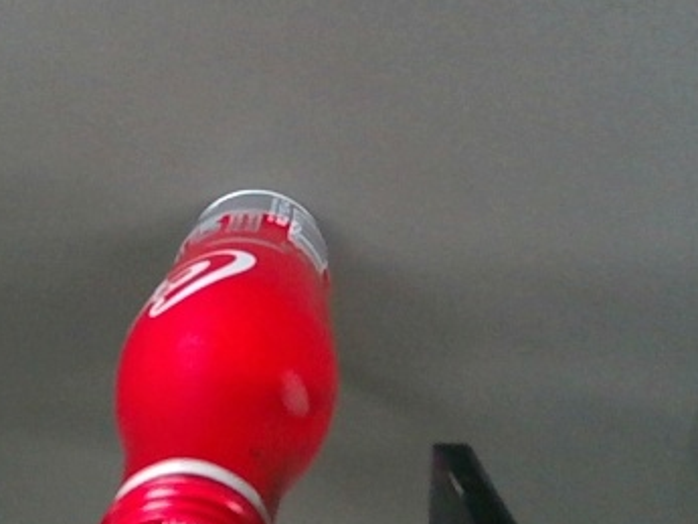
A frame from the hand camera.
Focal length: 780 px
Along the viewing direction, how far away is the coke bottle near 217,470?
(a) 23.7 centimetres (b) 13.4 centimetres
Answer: (b)
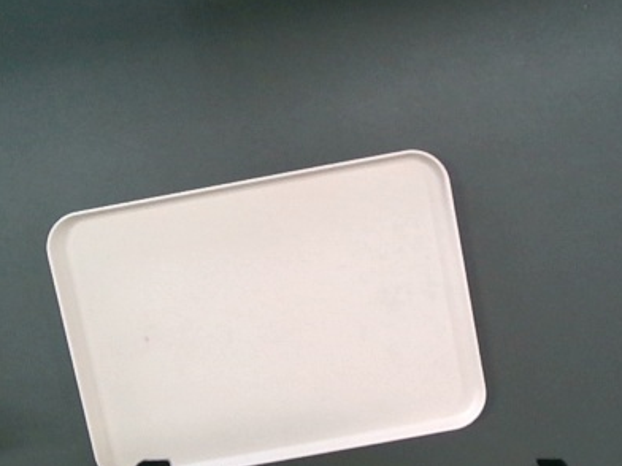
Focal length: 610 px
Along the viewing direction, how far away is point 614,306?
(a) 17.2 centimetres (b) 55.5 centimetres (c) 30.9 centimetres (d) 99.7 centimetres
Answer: (b)
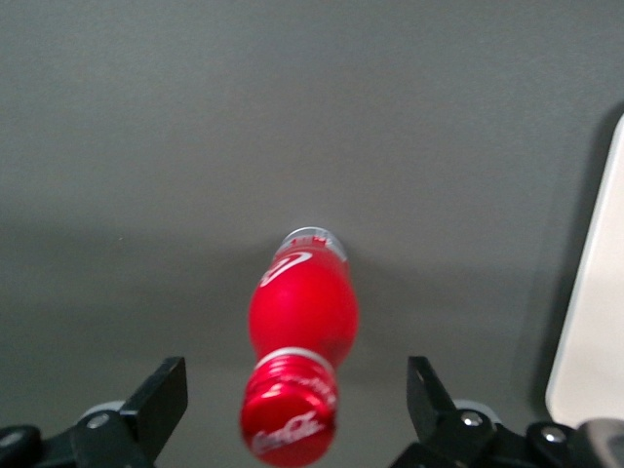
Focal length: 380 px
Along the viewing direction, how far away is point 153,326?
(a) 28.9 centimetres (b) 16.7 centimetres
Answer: (a)
